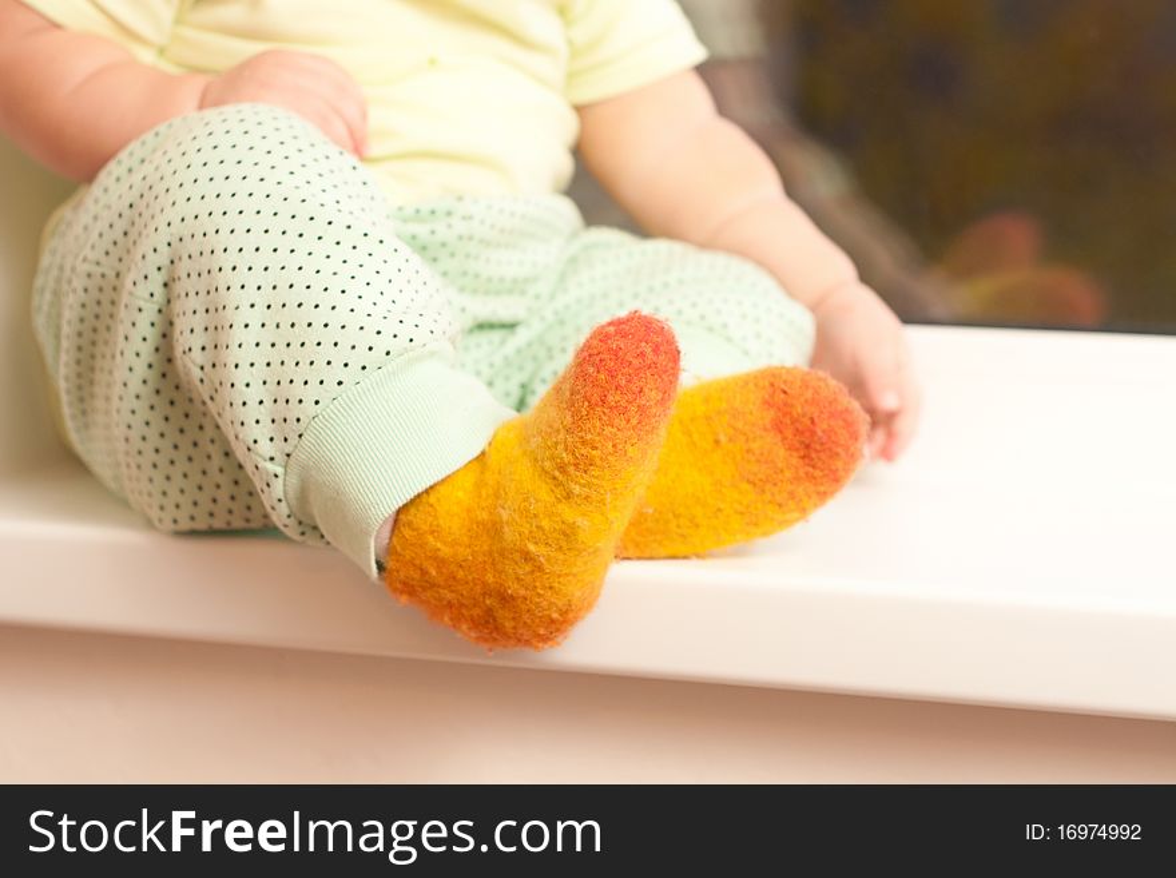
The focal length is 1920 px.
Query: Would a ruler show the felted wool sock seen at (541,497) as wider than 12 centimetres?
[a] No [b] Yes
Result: a
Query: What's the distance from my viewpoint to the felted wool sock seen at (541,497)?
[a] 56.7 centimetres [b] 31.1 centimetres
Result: a
